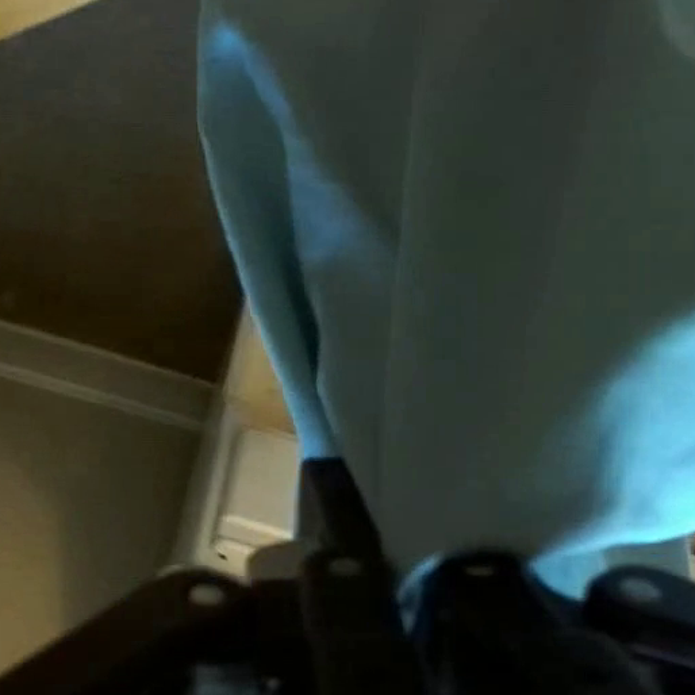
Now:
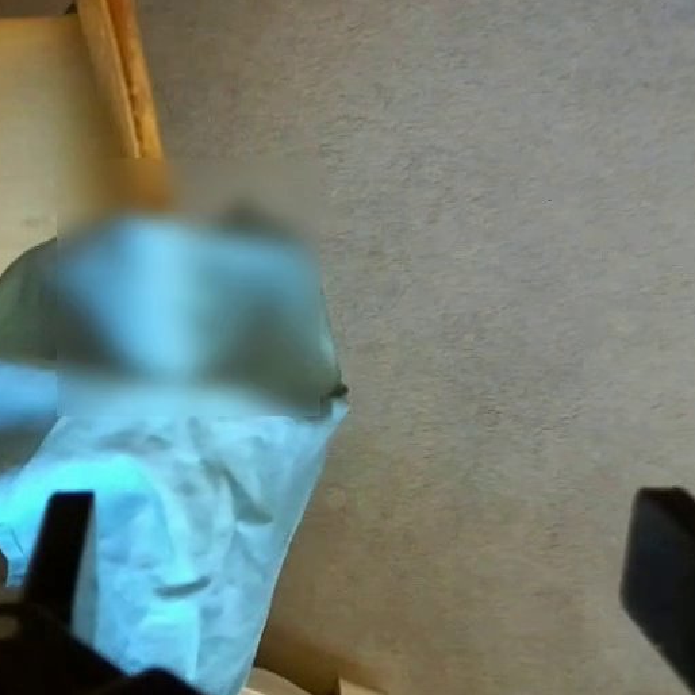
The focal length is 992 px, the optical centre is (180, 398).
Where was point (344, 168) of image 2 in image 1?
out of view
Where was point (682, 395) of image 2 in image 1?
out of view
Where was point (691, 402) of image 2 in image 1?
out of view
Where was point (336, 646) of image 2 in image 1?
hidden
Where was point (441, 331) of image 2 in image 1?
out of view
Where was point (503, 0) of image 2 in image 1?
out of view
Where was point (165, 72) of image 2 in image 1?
out of view
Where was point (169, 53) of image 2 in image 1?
out of view
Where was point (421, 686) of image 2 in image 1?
out of view
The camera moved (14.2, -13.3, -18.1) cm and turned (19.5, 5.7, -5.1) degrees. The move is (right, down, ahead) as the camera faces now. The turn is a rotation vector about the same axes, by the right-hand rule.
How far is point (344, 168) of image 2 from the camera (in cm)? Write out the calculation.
In image 1: out of view, so can't triangulate
Depth by eye ≈ 115.5 cm
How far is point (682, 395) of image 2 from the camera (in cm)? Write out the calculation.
In image 1: out of view, so can't triangulate
Depth by eye ≈ 117.4 cm
